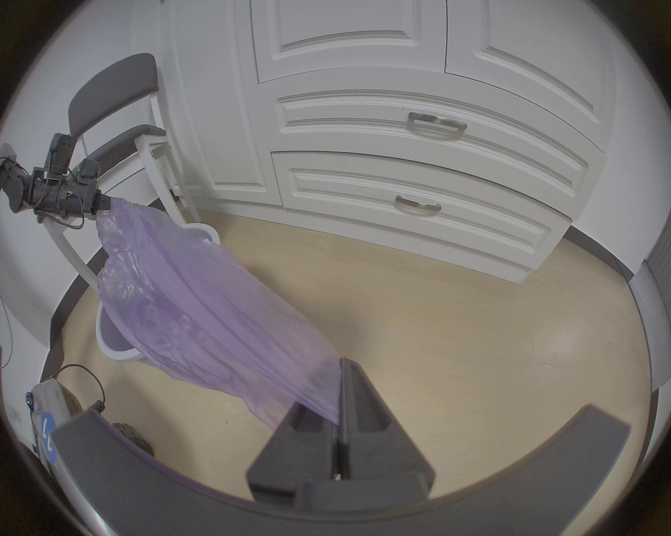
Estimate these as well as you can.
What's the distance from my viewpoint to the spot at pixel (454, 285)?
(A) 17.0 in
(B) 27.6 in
A
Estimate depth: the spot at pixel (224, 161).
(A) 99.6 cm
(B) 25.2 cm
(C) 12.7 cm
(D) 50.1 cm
D
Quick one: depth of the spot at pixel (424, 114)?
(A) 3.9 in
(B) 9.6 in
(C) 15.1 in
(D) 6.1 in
B
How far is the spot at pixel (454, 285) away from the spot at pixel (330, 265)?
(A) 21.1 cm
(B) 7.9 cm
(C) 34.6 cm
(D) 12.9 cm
C
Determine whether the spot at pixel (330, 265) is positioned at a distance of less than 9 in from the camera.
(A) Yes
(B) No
B
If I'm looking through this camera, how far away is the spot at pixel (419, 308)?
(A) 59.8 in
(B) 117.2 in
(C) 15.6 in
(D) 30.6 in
C
